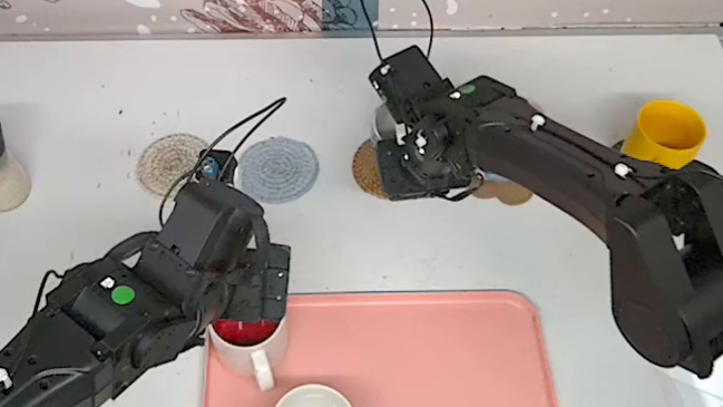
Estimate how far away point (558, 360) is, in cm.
90.7
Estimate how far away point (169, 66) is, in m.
1.261
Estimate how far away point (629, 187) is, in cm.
59.8
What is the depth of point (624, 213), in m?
0.574
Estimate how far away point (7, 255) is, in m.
1.000
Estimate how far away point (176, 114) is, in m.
1.135
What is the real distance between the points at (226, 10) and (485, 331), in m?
0.616
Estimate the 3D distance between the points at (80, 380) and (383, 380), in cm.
45.8
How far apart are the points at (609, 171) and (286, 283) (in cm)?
29.6
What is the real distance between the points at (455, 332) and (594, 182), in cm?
36.8
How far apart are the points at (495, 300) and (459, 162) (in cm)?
29.8
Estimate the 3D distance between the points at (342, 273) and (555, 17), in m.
0.561
